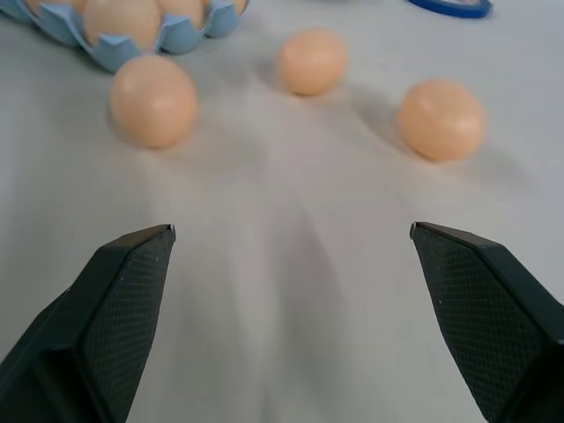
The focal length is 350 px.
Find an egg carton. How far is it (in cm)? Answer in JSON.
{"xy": [59, 21], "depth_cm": 20.6}
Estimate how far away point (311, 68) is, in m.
0.205
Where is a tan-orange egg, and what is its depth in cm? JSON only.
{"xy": [153, 97], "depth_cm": 15.7}
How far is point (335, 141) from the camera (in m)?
0.209
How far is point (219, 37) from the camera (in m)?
0.264
